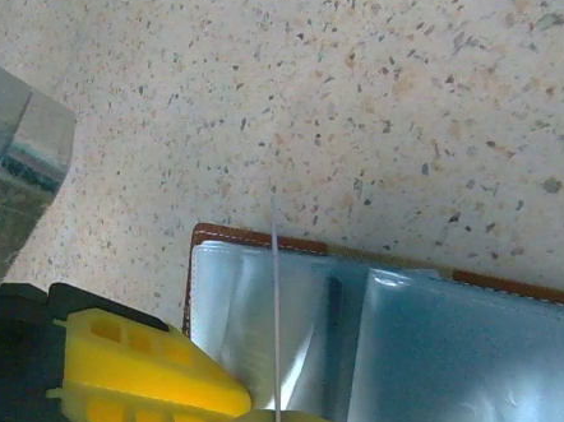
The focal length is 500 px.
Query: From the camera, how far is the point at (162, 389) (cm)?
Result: 14.0 cm or so.
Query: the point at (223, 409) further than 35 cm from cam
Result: no
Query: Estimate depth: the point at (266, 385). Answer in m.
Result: About 0.152 m from the camera.
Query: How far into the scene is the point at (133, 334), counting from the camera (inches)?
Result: Somewhere near 5.8 in.
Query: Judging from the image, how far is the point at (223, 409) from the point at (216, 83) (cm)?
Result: Around 11.8 cm.
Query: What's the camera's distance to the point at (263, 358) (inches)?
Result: Roughly 6.1 in.
